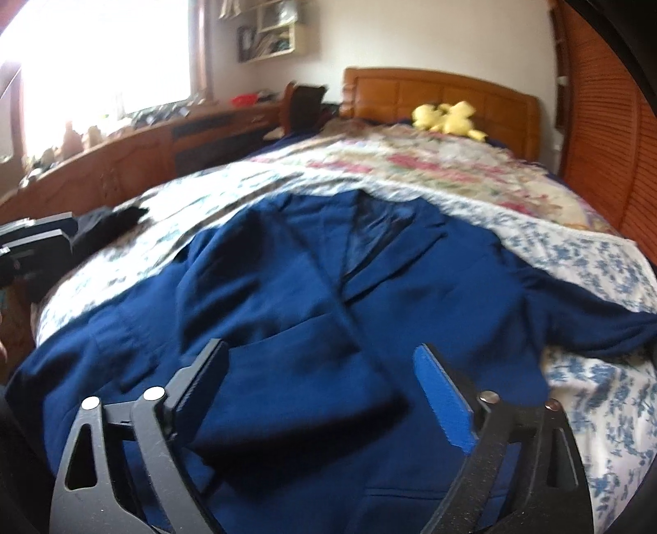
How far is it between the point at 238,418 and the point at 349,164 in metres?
0.762

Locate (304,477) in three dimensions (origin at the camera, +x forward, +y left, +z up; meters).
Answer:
(0.111, 0.010, -0.120)

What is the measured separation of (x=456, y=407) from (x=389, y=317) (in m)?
0.167

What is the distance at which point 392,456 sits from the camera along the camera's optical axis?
0.120m

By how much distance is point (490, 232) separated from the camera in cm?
33.1

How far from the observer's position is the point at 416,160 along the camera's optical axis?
869 mm

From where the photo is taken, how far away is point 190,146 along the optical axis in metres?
1.133

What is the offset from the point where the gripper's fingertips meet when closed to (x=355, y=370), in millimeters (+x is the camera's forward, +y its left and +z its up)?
(51, -24, -38)

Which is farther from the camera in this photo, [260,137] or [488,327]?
[260,137]

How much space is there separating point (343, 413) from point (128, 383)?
17.4 cm

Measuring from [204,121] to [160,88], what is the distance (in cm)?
62.1

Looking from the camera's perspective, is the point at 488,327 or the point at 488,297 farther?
the point at 488,297

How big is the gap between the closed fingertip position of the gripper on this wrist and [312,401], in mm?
58

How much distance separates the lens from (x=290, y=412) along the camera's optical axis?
14.7 cm

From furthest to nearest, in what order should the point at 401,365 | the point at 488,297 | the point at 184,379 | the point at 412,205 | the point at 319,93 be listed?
the point at 319,93, the point at 412,205, the point at 488,297, the point at 401,365, the point at 184,379

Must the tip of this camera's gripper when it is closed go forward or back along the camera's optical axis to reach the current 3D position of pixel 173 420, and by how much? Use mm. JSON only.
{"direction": "back", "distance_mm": 73}

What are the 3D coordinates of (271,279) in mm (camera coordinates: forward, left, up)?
(276, 56, -9)

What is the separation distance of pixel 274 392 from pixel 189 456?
7.8 centimetres

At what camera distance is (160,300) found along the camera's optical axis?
241mm

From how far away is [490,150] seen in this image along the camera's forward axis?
3.450 ft

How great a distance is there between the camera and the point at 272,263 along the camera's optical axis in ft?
0.986

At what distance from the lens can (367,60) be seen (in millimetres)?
1377

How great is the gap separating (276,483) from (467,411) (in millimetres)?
118

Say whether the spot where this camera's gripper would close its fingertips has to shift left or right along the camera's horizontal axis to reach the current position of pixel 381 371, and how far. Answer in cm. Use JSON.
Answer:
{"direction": "right", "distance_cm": 4.4}

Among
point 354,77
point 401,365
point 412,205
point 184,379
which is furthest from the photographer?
point 354,77

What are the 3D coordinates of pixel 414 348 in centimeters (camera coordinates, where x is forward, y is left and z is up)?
(19.2, -7.7, -6.3)

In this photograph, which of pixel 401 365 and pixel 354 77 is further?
pixel 354 77
